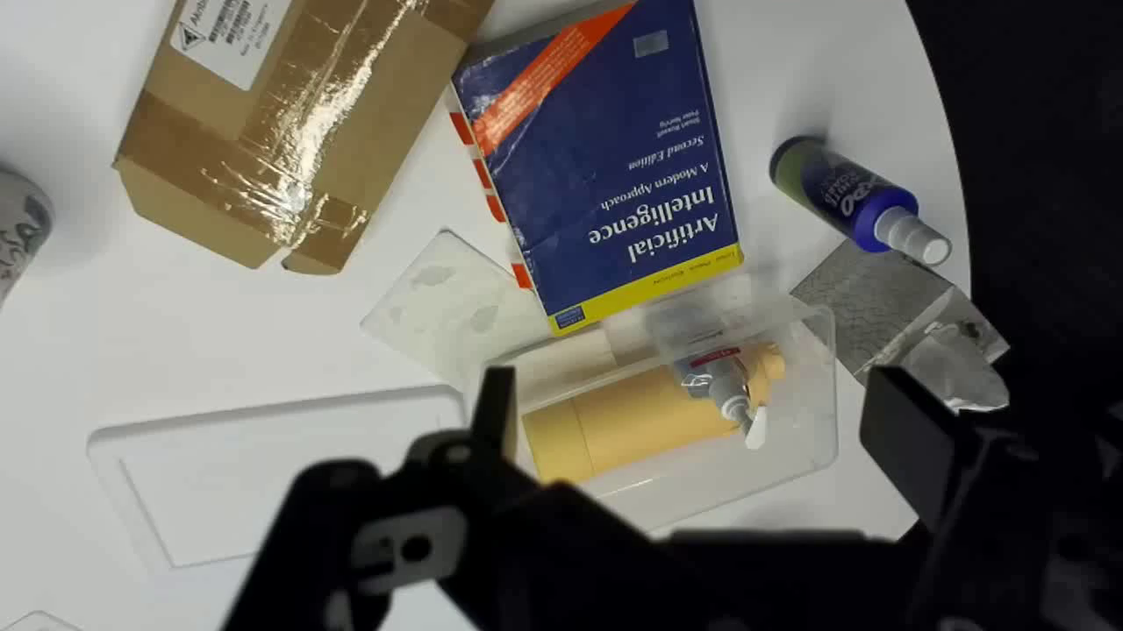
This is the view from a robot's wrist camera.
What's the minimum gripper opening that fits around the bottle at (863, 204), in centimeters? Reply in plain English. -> The bottle at (863, 204) is approximately 4.9 cm in width.
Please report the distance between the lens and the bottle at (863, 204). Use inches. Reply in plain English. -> Relative to the camera, the bottle at (863, 204) sits at a depth of 18.3 in.
